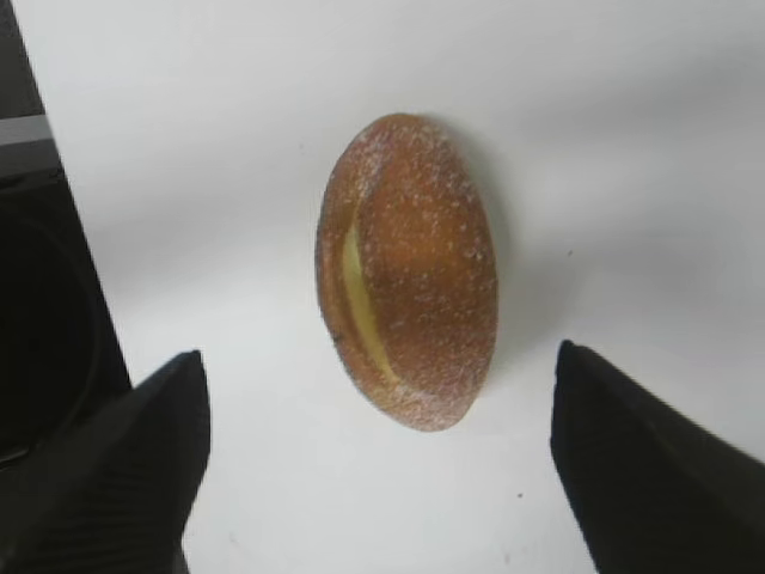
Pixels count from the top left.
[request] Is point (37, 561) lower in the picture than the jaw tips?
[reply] Yes
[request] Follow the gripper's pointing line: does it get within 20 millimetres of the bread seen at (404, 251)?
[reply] Yes
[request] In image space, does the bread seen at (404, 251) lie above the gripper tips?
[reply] Yes
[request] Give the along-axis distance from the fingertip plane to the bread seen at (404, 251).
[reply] Approx. 7.6 centimetres
